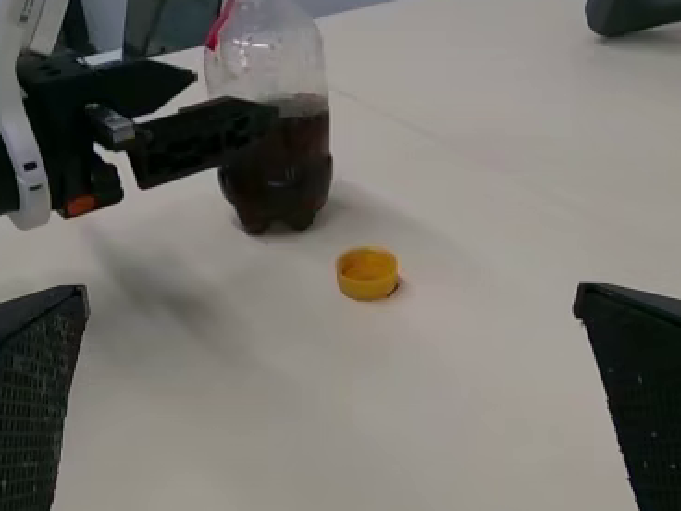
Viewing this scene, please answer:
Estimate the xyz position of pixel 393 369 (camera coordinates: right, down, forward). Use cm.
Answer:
(2.3, 4.9, 32.1)

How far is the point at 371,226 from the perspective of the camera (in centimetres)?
41.8

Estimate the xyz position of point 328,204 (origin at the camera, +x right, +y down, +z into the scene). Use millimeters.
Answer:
(-7, -30, 438)

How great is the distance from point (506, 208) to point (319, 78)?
0.430 ft

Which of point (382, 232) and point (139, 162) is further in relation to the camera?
point (382, 232)

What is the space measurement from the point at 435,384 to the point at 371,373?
0.090 feet

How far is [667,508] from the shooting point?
87 mm

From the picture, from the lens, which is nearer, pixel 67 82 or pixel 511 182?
pixel 67 82

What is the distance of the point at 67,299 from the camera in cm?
9.2

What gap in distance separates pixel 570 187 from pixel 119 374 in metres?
0.281

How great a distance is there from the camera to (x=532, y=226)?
414 mm

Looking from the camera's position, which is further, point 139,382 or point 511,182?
point 511,182

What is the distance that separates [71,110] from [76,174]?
0.029 metres

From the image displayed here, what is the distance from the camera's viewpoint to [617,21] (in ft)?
2.130

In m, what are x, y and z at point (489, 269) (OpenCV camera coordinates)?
(0.075, 0.007, 0.380)

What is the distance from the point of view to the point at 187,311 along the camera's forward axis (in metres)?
0.355

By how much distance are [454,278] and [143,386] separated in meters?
0.161

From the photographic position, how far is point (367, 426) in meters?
0.293

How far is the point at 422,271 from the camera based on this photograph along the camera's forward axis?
38.0 cm

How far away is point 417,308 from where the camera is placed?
0.355m

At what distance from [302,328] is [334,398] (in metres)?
0.047
